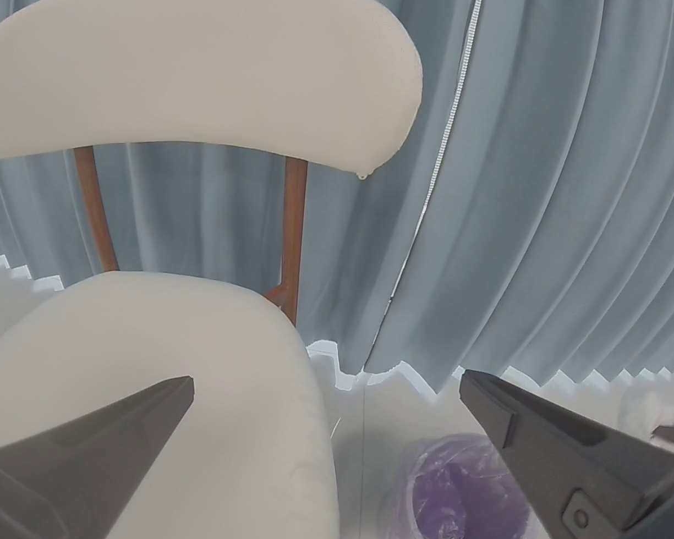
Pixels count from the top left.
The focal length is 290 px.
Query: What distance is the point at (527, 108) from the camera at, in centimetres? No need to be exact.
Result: It's roughly 40 centimetres from the lens.
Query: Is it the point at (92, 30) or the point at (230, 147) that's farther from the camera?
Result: The point at (230, 147) is further away.
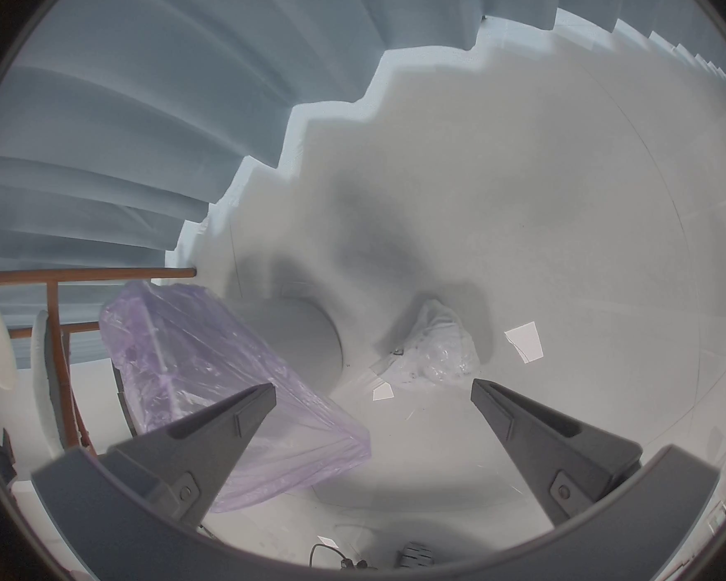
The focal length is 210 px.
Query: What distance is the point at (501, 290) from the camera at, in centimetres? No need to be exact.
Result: It's roughly 24 centimetres from the lens.
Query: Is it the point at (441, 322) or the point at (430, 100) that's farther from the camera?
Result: The point at (430, 100) is further away.
